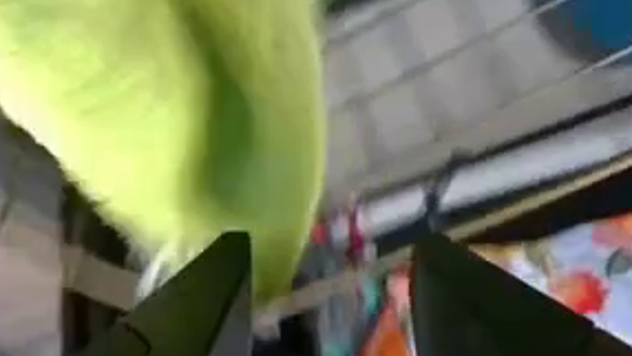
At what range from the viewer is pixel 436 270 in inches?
3.57

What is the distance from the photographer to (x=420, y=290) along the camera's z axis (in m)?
0.096

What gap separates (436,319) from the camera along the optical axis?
9.1cm

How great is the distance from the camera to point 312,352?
50.4 cm

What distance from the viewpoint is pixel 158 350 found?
0.067 m

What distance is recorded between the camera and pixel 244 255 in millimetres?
94

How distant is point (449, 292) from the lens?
86mm
